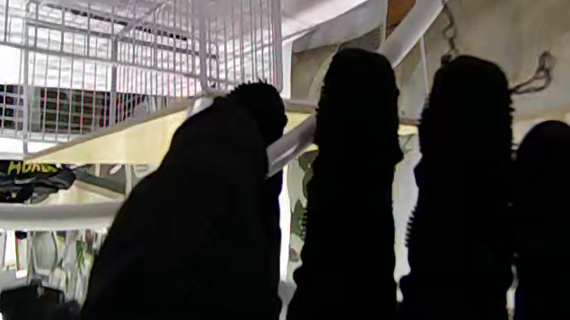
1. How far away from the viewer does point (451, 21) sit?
Somewhere near 29.1 inches.
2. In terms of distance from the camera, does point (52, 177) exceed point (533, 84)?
yes
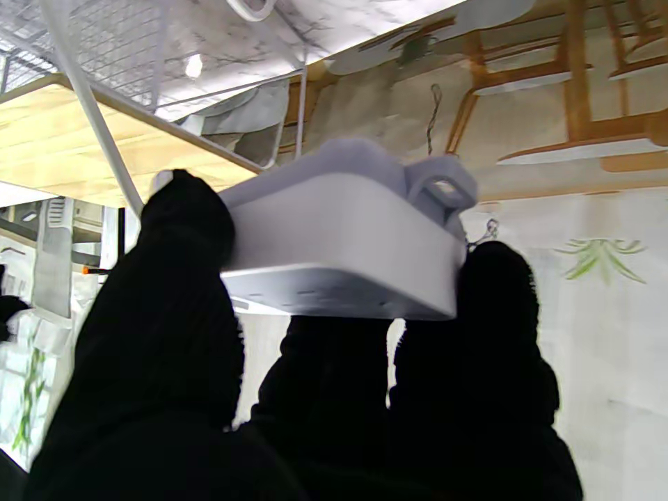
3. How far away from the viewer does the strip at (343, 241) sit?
Somewhere near 2.9 inches.
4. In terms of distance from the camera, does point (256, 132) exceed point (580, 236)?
yes
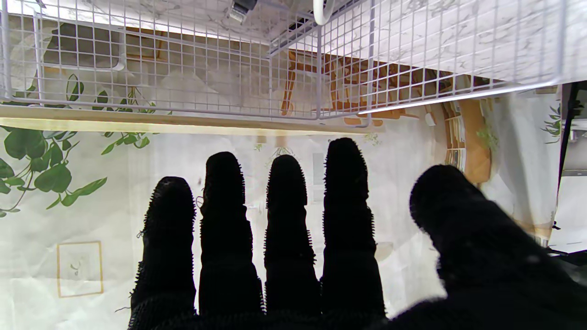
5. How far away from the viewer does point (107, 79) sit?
Somewhere near 24.2 inches.
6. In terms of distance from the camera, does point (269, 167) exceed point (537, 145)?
no
